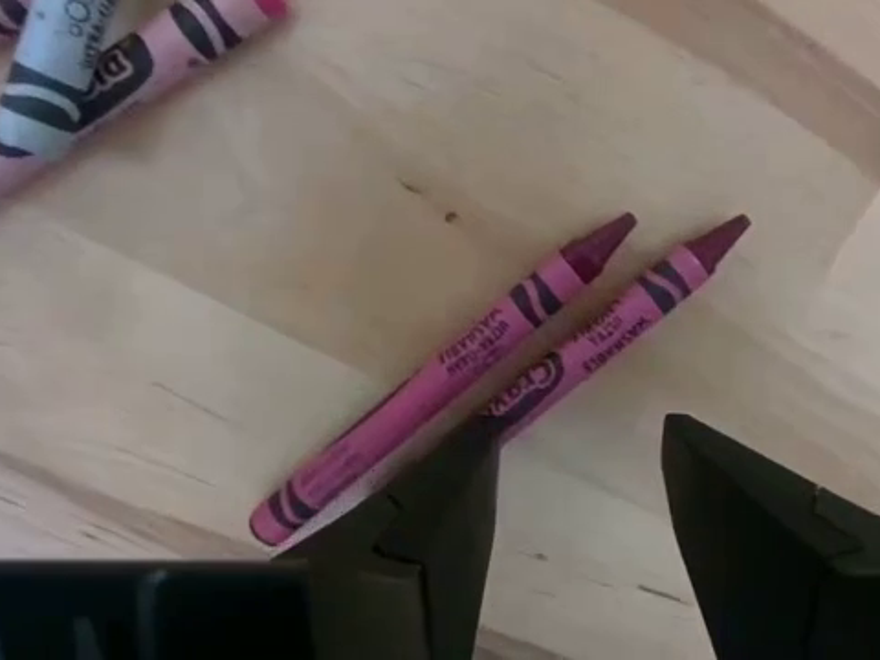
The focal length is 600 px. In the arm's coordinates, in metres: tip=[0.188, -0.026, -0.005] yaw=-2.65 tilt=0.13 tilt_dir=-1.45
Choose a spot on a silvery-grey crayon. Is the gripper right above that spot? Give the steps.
Silvery-grey crayon: pixel (59, 46)
Spot straight below the gripper: (579, 416)
Gap right in the picture ~ -0.078 m
Gap up in the picture ~ 0.063 m
Picture right, in the arm's axes = (cos(yaw), sin(yaw)) = (cos(-2.65), sin(-2.65)) = (-0.882, -0.472)
Picture up, in the arm's axes = (-sin(yaw), cos(yaw)) = (0.472, -0.882)
Move = gap right * picture right + gap up * picture up = -0.078 * (-0.882, -0.472) + 0.063 * (0.472, -0.882) = (0.099, -0.019) m
Goal = tip + move = (0.188, -0.026) + (0.099, -0.019) = (0.287, -0.045) m
Distance to move = sqrt(0.099**2 + (-0.019)**2) = 0.101 m
Lined up (within 0.02 m)? 0.101 >= 0.02, so no
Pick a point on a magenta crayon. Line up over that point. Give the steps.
Magenta crayon: pixel (406, 411)
Spot straight below the gripper: (579, 416)
Gap right in the picture ~ -0.033 m
Gap up in the picture ~ 0.005 m
Picture right, in the arm's axes = (cos(yaw), sin(yaw)) = (cos(-2.65), sin(-2.65)) = (-0.882, -0.472)
Picture up, in the arm's axes = (-sin(yaw), cos(yaw)) = (0.472, -0.882)
Move = gap right * picture right + gap up * picture up = -0.033 * (-0.882, -0.472) + 0.005 * (0.472, -0.882) = (0.031, 0.011) m
Goal = tip + move = (0.188, -0.026) + (0.031, 0.011) = (0.219, -0.015) m
Distance to move = sqrt(0.031**2 + 0.011**2) = 0.033 m
Lined up before the move (within 0.02 m)? 0.033 >= 0.02, so no
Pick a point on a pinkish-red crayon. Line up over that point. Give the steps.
Pinkish-red crayon: pixel (673, 277)
Spot straight below the gripper: (579, 416)
Gap right in the picture ~ 0.016 m
Gap up in the picture ~ 0.029 m
Picture right, in the arm's axes = (cos(yaw), sin(yaw)) = (cos(-2.65), sin(-2.65)) = (-0.882, -0.472)
Picture up, in the arm's axes = (-sin(yaw), cos(yaw)) = (0.472, -0.882)
Move = gap right * picture right + gap up * picture up = 0.016 * (-0.882, -0.472) + 0.029 * (0.472, -0.882) = (0.000, -0.033) m
Goal = tip + move = (0.188, -0.026) + (0.000, -0.033) = (0.188, -0.059) m
Distance to move = sqrt(0.000**2 + (-0.033)**2) = 0.033 m
Lined up before the move (within 0.02 m)? 0.033 >= 0.02, so no
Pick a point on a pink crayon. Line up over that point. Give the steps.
Pink crayon: pixel (200, 28)
Spot straight below the gripper: (579, 416)
Gap right in the picture ~ -0.061 m
Gap up in the picture ~ 0.068 m
Picture right, in the arm's axes = (cos(yaw), sin(yaw)) = (cos(-2.65), sin(-2.65)) = (-0.882, -0.472)
Picture up, in the arm's axes = (-sin(yaw), cos(yaw)) = (0.472, -0.882)
Move = gap right * picture right + gap up * picture up = -0.061 * (-0.882, -0.472) + 0.068 * (0.472, -0.882) = (0.086, -0.031) m
Goal = tip + move = (0.188, -0.026) + (0.086, -0.031) = (0.274, -0.057) m
Distance to move = sqrt(0.086**2 + (-0.031)**2) = 0.091 m
Lined up before the move (within 0.02 m)? 0.091 >= 0.02, so no
